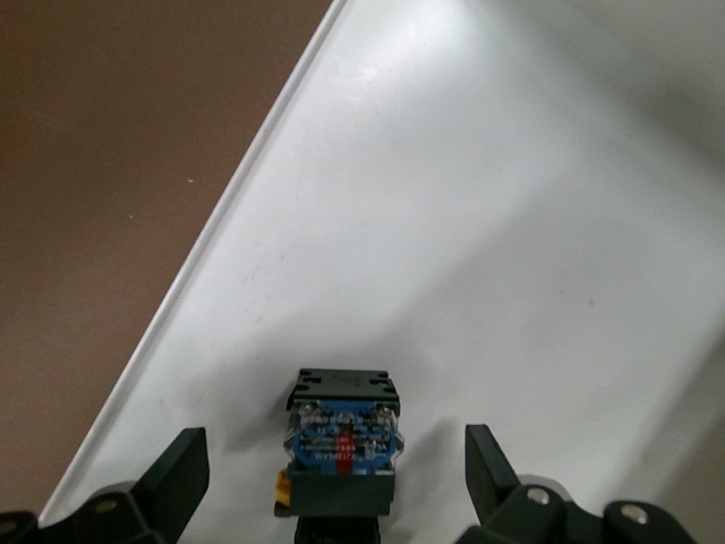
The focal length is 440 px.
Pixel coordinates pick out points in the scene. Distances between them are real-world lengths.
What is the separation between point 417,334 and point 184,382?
0.090 meters

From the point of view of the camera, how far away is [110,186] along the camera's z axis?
21.8 cm

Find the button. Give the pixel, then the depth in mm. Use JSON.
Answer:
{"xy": [341, 445], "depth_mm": 135}

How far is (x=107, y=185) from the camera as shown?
0.218 meters

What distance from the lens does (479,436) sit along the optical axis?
13.6 cm

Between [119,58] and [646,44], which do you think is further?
[119,58]

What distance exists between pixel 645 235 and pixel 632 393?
63 mm

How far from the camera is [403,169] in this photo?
160 mm

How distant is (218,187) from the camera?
223mm

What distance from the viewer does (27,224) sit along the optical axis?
0.217 metres

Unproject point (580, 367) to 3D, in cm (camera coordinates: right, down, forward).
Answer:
(8.4, 3.7, 17.0)

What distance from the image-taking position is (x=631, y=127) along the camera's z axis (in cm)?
16.0

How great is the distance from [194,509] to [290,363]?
2.21 inches

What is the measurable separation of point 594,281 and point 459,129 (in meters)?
0.077

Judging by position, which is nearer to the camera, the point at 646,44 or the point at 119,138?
the point at 646,44

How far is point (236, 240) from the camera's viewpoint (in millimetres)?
159

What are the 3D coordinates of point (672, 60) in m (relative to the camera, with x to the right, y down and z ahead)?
(0.107, -0.074, 0.151)

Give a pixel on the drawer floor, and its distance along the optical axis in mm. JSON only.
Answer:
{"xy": [453, 227], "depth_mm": 163}
